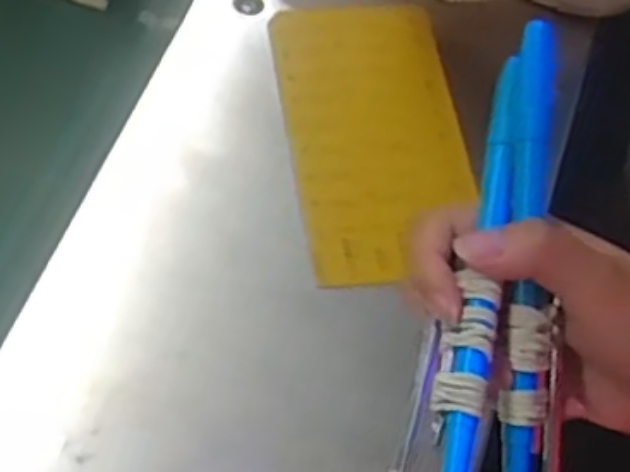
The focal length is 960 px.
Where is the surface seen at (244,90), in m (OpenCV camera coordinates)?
(-0.040, -0.082, 0.543)

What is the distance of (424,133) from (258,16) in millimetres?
125

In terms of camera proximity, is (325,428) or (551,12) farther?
(551,12)

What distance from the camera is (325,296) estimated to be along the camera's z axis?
0.486 meters

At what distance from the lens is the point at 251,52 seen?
0.565 metres

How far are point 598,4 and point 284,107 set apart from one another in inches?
7.93

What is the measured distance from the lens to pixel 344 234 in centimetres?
50.8

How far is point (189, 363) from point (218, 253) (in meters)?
0.065

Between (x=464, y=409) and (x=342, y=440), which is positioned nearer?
(x=464, y=409)

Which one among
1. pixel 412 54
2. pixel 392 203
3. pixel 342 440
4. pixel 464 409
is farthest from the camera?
pixel 412 54

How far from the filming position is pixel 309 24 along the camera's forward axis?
577mm

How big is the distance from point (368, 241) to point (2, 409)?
203 millimetres

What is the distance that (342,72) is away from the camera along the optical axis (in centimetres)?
56.1

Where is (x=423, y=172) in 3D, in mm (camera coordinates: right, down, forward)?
(58, -34, 528)

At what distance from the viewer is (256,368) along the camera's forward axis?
0.461m

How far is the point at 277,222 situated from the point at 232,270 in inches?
1.48

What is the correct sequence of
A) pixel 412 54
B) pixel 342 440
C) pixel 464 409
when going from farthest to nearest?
pixel 412 54 > pixel 342 440 > pixel 464 409

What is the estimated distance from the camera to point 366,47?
570mm

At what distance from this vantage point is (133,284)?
1.567ft

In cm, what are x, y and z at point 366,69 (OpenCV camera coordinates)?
(2.9, -9.5, 56.3)

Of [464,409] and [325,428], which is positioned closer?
[464,409]

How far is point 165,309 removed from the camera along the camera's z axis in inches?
18.56

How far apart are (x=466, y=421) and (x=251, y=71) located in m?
0.311
